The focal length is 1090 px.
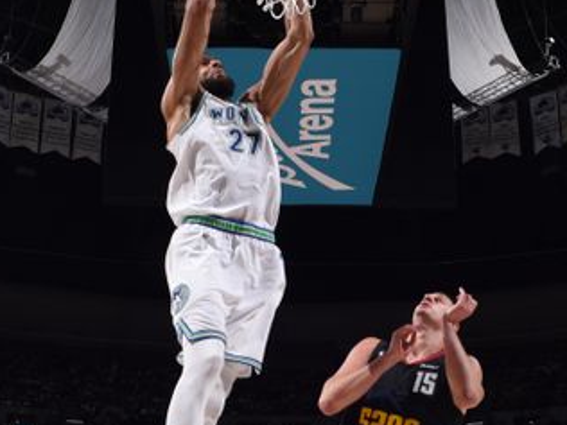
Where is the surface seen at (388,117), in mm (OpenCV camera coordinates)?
(1841, -1645, 19293)

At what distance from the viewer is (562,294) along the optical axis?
1628 inches

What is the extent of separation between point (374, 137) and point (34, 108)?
14.7 m

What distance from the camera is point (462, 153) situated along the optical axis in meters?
32.6

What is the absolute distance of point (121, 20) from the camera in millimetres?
19217

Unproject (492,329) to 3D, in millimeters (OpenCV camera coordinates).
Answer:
(8244, 4604, 42633)

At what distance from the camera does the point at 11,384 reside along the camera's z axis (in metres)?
42.3

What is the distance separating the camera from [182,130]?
5774 millimetres

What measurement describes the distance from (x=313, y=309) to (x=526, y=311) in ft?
27.3

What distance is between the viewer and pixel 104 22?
2160cm

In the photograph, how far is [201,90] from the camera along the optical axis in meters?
5.95

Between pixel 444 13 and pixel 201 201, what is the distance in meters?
14.0

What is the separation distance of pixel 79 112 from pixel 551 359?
71.9ft

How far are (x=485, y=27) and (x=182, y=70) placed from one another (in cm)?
1539

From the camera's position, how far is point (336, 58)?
1900 cm

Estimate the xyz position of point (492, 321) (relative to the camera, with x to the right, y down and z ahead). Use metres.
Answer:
(8.23, 4.32, 42.60)

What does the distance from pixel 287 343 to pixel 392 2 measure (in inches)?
1047

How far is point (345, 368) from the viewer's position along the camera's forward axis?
5.70m
